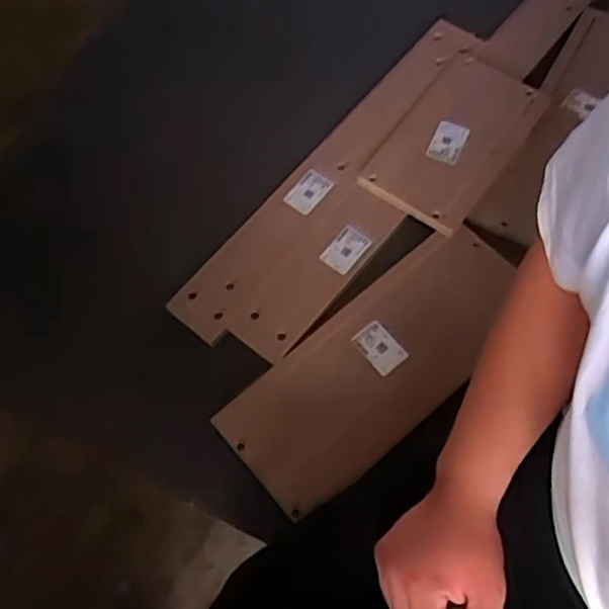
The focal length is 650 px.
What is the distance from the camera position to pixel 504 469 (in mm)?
517

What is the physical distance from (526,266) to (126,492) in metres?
0.894

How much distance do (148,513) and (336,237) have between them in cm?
64.5

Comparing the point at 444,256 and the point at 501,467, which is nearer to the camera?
the point at 501,467

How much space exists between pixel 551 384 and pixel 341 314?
13.36 inches

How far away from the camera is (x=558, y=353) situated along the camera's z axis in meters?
0.508

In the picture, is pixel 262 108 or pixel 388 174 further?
pixel 262 108

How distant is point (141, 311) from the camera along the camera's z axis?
1.427 metres

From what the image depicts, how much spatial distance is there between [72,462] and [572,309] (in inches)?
37.34

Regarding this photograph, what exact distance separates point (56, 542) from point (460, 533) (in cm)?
85.0

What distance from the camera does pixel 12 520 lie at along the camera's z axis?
1103 mm

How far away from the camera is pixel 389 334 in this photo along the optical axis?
79.6 centimetres

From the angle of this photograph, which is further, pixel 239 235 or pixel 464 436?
pixel 239 235

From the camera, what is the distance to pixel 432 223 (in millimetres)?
861

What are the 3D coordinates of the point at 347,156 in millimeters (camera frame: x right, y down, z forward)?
(59, -204, 898)

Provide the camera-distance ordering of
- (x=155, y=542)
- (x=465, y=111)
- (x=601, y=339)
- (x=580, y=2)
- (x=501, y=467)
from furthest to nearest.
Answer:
(x=155, y=542) > (x=580, y=2) > (x=465, y=111) > (x=501, y=467) > (x=601, y=339)

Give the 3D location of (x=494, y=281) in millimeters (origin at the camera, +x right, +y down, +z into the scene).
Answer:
(251, -30, 863)

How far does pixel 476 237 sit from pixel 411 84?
0.263 m

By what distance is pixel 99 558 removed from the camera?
1.116 meters

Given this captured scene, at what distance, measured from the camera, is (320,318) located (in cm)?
81.0

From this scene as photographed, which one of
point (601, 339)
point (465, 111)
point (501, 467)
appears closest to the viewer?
point (601, 339)

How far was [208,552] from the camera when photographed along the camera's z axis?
3.662 feet

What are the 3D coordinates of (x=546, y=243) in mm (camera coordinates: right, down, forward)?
(190, -48, 511)
